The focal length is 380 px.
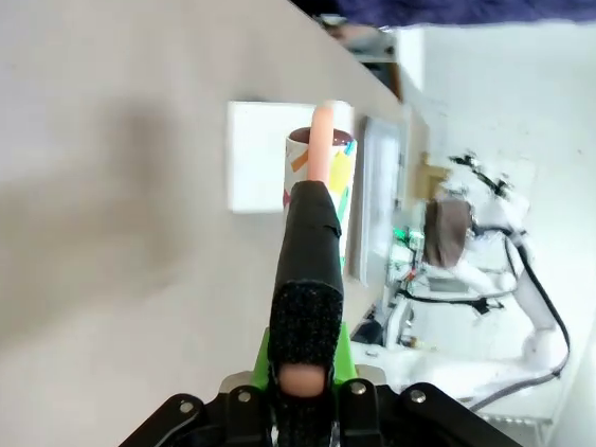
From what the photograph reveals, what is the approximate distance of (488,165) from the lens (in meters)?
3.377

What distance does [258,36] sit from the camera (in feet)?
1.191

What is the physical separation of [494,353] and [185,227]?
4023mm

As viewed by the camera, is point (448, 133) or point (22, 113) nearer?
point (22, 113)

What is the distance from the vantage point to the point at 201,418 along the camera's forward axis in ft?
0.309

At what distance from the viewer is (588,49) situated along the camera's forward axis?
2555mm

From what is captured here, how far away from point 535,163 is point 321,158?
3773 millimetres

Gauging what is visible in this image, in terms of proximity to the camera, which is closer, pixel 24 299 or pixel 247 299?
pixel 24 299

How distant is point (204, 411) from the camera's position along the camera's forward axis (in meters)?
0.097

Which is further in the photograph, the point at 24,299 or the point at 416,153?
the point at 416,153

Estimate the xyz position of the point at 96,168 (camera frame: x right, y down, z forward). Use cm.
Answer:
(-12.6, -3.6, 21.7)

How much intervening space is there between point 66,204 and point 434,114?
150.52 inches

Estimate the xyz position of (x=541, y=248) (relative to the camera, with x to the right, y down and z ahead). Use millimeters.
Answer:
(2396, 208, 3239)

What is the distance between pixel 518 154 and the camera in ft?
10.562

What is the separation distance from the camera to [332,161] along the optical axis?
0.689 feet

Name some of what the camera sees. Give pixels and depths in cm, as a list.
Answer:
- table (89, 190): 21.4 cm

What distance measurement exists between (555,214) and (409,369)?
3.098 meters

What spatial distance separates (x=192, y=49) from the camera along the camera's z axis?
279mm
